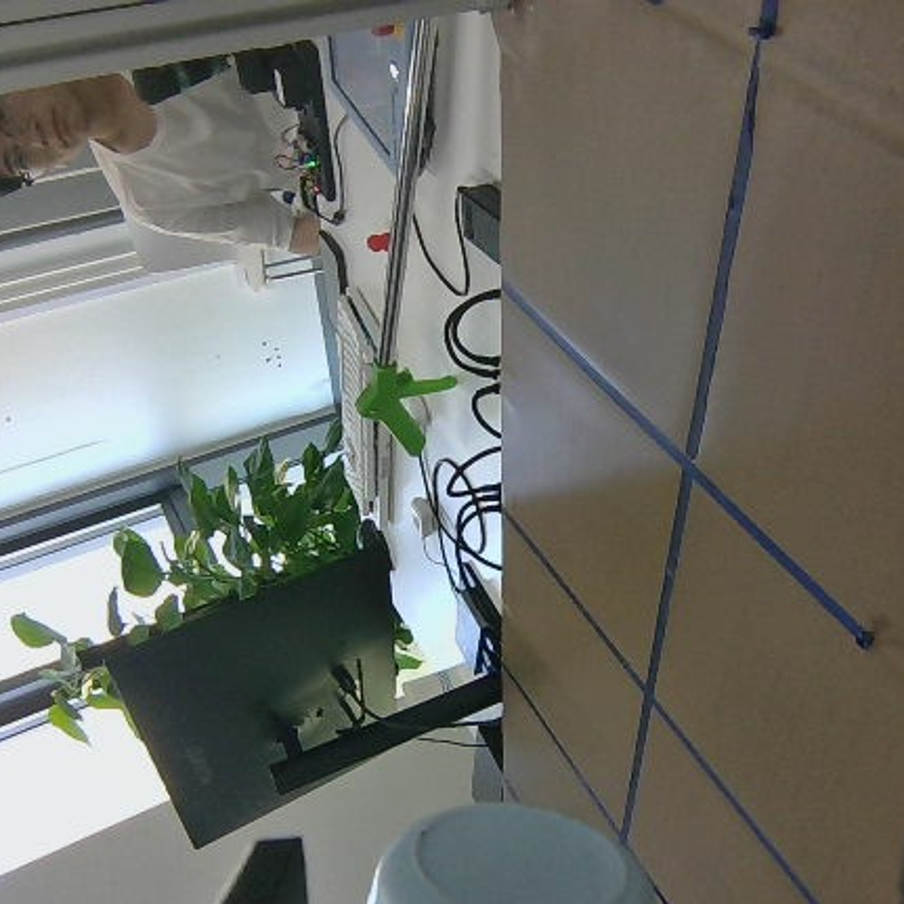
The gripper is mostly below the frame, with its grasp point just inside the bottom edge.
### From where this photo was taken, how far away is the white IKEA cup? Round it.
Approximately 17 centimeters.

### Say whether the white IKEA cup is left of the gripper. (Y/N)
Y.

